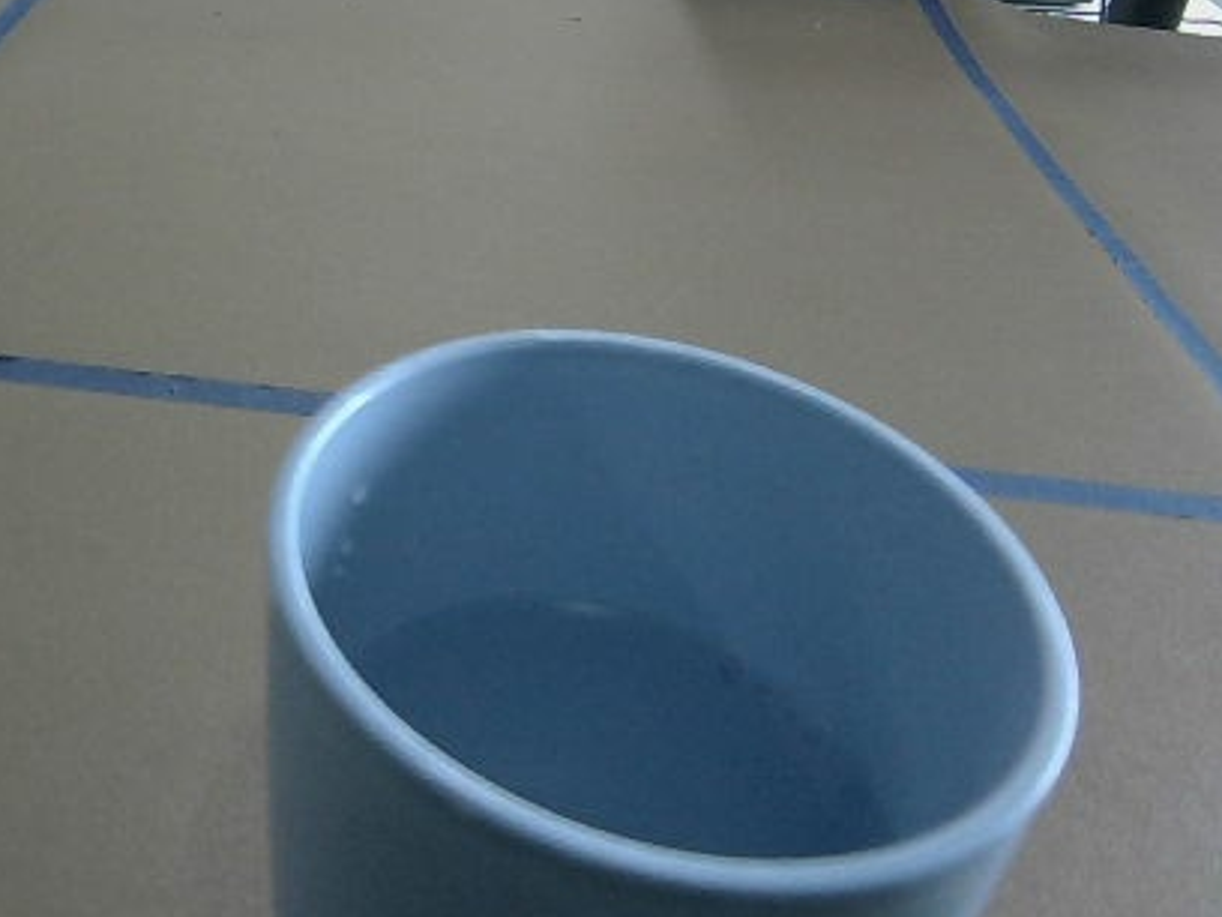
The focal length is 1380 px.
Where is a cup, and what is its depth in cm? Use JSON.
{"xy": [675, 687], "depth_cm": 18.7}
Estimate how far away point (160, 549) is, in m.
0.28
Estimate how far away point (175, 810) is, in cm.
23.0
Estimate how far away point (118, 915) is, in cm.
21.2
